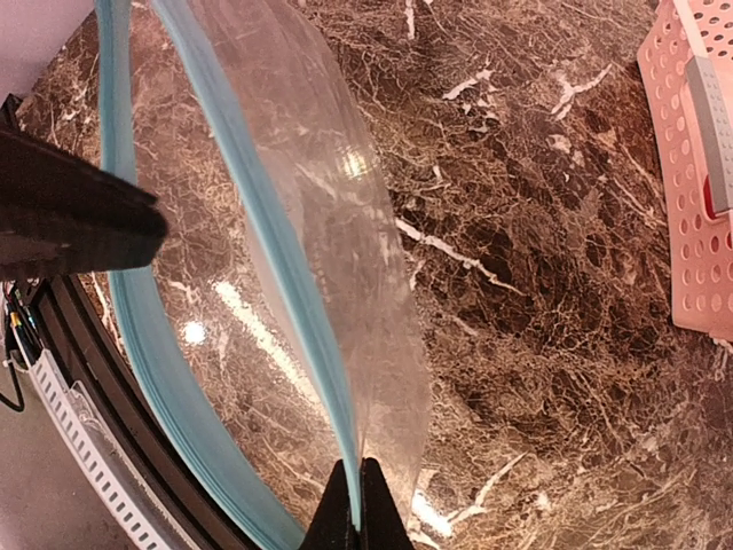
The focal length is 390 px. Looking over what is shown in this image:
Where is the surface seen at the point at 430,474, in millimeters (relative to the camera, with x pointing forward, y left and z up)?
(215, -45, -121)

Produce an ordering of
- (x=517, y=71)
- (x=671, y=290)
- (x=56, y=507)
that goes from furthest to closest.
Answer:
(x=56, y=507) → (x=517, y=71) → (x=671, y=290)

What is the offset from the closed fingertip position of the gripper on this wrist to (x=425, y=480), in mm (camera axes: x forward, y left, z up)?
(121, -42, -73)

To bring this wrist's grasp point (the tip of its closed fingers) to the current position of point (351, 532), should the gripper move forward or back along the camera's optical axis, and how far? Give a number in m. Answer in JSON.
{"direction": "back", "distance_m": 0.027}

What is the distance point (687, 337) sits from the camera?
186 mm

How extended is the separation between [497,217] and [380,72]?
4.86 inches

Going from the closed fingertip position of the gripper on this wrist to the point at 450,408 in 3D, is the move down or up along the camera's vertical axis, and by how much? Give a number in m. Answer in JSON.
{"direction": "down", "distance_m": 0.025}

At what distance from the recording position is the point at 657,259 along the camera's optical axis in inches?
7.68

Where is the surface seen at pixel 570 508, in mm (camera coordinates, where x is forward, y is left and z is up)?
(194, -137, -148)

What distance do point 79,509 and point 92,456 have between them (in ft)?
0.253

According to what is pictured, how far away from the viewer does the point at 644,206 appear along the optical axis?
0.653ft

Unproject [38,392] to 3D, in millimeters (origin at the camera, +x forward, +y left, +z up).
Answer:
(287, 313, -115)

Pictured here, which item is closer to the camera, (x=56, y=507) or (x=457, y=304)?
(x=457, y=304)

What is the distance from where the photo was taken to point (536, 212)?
0.214m

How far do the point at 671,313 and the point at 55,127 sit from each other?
55.9 centimetres

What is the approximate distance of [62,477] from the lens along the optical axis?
27.5 cm

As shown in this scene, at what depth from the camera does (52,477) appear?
279mm

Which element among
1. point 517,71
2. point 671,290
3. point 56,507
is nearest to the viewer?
point 671,290

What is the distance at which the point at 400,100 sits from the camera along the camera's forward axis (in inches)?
9.28

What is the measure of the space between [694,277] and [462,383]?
15.0cm

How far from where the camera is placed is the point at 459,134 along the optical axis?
0.743 ft

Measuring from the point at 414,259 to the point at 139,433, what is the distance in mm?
245

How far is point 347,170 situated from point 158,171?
6.04 inches

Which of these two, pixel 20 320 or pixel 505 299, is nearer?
pixel 505 299

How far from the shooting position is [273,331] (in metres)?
0.241

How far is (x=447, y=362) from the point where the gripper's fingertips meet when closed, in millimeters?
136
